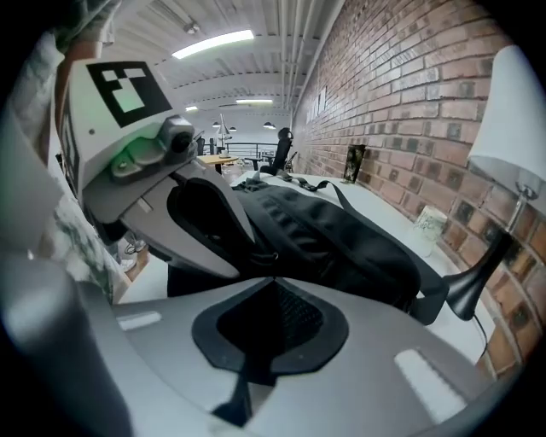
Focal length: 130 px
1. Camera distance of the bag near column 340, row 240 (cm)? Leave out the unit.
11.5
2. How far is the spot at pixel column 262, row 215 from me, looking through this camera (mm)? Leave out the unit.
153
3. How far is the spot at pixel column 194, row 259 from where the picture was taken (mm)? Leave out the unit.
76
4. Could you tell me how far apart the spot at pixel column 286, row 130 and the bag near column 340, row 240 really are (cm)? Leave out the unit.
176.8
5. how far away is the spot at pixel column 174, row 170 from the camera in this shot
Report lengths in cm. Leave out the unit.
8.7
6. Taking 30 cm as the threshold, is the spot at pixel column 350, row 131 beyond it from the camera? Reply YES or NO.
YES.
